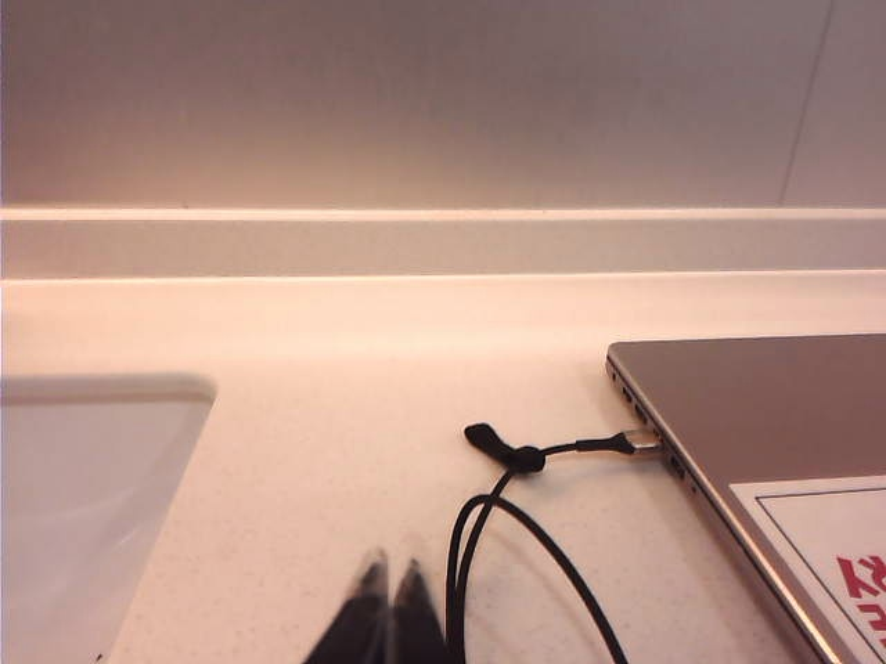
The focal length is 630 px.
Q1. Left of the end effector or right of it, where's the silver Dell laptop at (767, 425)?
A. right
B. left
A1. A

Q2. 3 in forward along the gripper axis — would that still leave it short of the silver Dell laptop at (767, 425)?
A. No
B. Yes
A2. B

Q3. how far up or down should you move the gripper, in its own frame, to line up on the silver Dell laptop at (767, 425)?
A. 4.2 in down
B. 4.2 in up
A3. A

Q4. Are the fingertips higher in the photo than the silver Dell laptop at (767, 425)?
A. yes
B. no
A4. B

